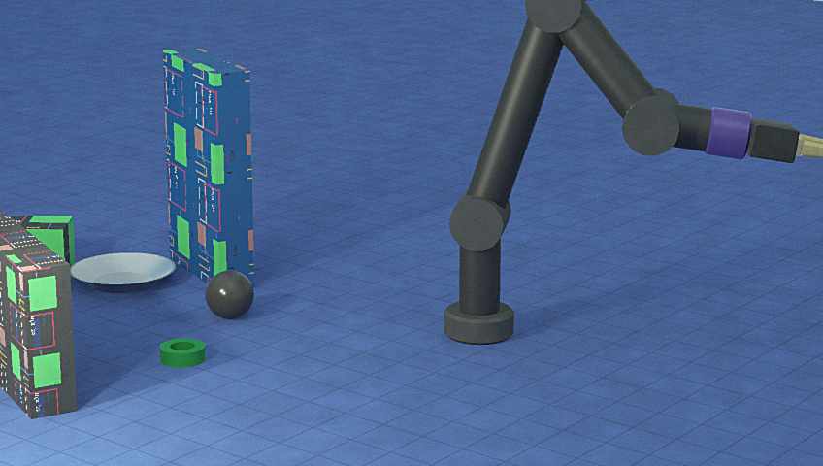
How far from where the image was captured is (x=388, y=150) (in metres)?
3.517

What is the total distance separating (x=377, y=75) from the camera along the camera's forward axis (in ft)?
13.703

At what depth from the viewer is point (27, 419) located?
225.0 centimetres

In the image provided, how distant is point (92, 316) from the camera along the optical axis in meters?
2.613

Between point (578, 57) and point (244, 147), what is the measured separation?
1.758ft

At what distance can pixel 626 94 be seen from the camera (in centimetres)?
236.9

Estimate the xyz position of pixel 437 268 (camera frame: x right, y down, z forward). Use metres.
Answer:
(0.038, 0.053, 2.825)

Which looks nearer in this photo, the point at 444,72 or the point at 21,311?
the point at 21,311

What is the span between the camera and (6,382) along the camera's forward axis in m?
2.324

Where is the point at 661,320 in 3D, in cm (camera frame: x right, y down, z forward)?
(34.1, 12.0, 259.8)

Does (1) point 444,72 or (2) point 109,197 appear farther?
(1) point 444,72

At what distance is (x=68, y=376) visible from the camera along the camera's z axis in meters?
2.260

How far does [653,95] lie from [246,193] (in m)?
0.631

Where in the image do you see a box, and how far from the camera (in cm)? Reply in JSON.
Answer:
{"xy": [209, 163], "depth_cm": 267.8}

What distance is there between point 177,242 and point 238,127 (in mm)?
263

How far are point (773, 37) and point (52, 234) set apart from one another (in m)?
2.378

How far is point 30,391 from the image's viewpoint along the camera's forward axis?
2241 millimetres

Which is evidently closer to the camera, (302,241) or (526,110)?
(526,110)
